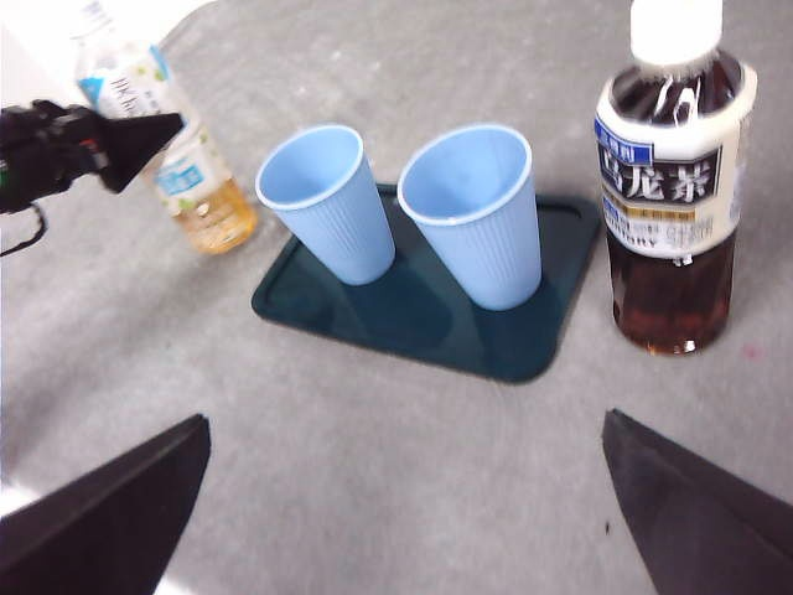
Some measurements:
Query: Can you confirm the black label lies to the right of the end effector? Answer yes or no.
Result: yes
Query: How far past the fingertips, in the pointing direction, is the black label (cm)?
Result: Around 12.7cm to go.
